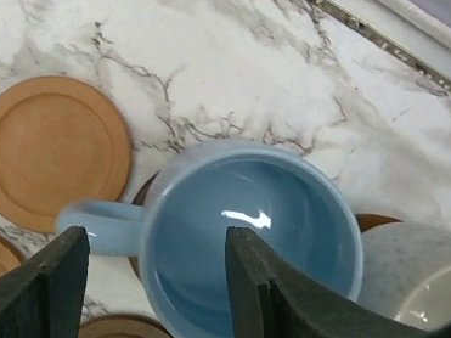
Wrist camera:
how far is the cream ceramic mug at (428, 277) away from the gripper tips About 4.9in straight-line.
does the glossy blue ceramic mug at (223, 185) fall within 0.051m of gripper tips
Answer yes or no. No.
